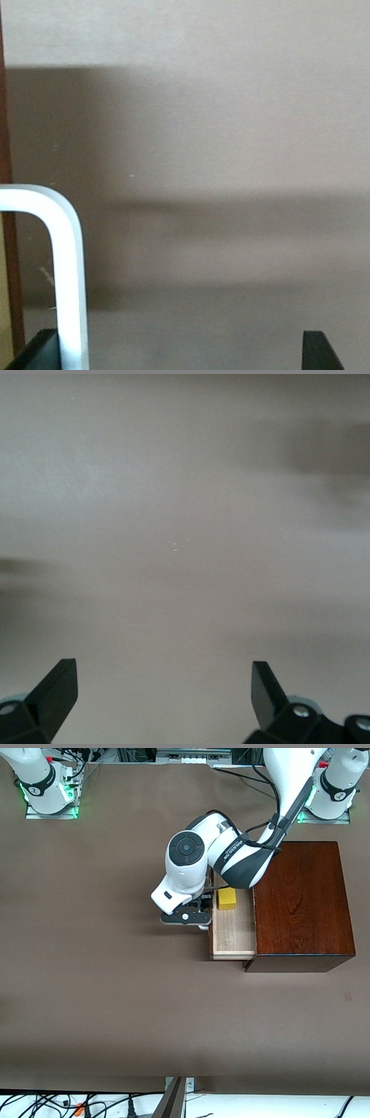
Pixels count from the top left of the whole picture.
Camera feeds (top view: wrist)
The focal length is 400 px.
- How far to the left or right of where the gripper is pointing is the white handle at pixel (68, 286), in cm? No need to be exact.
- Looks like 4 centimetres left.
